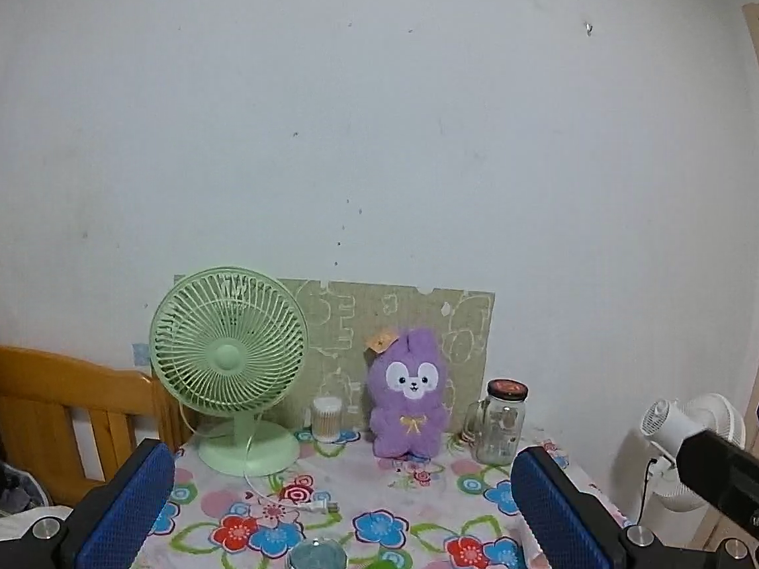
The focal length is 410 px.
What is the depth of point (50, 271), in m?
0.691
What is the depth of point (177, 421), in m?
0.726
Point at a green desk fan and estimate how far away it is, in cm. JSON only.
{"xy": [227, 337], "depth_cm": 51.5}
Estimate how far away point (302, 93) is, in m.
0.648
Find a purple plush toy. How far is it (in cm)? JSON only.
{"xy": [407, 376], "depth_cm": 69.2}
